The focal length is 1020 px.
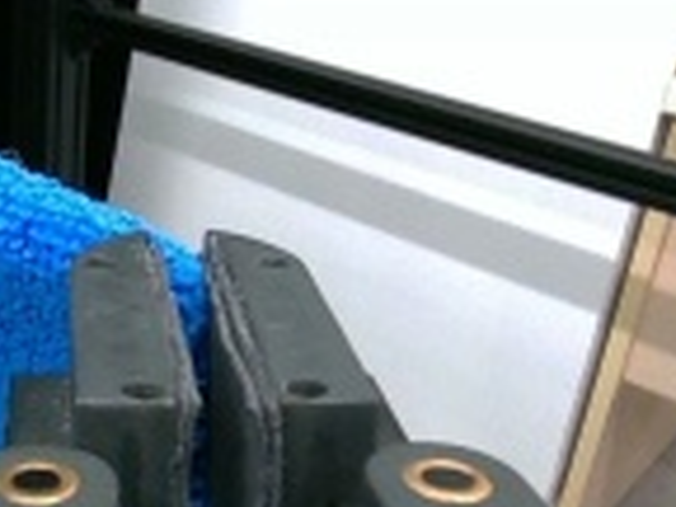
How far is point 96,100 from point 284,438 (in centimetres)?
142.3

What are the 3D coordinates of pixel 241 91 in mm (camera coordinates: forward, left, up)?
(1553, 149, 245)

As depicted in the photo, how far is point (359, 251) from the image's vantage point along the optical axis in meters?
1.51

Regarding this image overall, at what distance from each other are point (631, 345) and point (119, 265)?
1.33 m

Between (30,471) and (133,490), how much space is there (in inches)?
0.42

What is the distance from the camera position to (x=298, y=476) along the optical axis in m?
0.08

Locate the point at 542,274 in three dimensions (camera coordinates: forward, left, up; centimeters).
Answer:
(137.7, -24.3, -2.7)

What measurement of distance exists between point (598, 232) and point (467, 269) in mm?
179

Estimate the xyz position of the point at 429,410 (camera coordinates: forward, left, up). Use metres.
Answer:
(1.529, -0.121, -0.225)

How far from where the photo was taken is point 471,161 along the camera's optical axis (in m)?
1.38

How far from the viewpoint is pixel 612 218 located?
4.313ft

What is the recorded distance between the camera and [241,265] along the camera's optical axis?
10.8cm

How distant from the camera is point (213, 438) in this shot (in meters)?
0.09

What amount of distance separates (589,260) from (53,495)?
1312mm

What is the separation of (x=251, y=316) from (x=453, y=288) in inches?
53.88

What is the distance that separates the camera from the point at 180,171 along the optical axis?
1.65 m

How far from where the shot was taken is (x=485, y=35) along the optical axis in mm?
1308

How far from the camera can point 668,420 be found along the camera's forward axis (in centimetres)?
175.9
